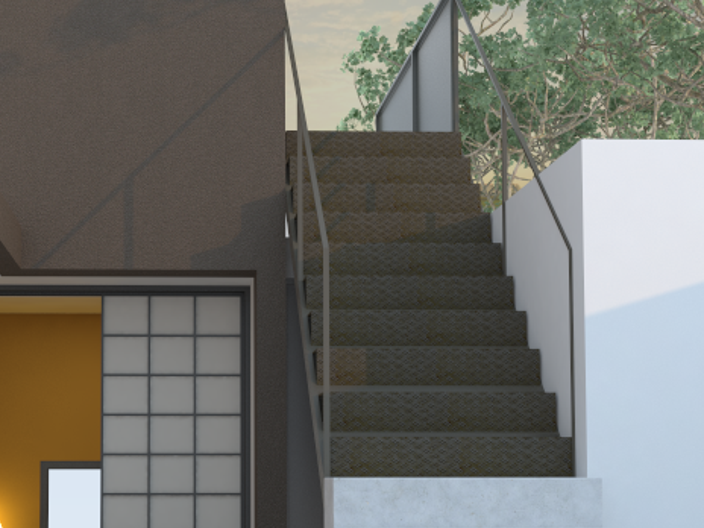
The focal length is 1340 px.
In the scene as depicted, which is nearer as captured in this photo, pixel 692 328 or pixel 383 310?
pixel 692 328

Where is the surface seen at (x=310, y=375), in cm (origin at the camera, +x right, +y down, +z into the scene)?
(-21, 55, 665)

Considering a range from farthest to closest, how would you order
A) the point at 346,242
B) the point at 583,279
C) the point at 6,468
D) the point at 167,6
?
the point at 6,468
the point at 167,6
the point at 346,242
the point at 583,279

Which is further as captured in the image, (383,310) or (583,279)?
(383,310)

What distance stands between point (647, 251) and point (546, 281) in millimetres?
654

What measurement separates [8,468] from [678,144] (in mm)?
6847

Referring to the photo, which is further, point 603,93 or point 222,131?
point 603,93

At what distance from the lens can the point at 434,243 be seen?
7525mm

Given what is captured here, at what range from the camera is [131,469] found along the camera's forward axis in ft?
28.1

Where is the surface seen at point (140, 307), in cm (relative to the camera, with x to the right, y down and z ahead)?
(-139, 28, 874)

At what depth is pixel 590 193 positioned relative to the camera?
20.3 ft

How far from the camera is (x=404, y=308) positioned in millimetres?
7198

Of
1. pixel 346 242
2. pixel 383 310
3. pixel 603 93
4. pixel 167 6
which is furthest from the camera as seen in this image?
pixel 603 93

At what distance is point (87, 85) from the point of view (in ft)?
26.7

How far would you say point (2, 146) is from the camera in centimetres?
800

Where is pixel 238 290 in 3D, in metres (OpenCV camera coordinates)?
(-0.74, 0.17, 8.74)

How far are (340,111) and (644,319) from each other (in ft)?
49.6

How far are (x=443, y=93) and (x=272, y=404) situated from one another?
8.64 ft

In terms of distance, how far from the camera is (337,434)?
628 centimetres

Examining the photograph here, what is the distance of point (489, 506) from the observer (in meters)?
5.75

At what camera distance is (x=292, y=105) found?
68.8 ft

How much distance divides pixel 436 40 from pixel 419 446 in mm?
4281

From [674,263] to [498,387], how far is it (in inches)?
41.6
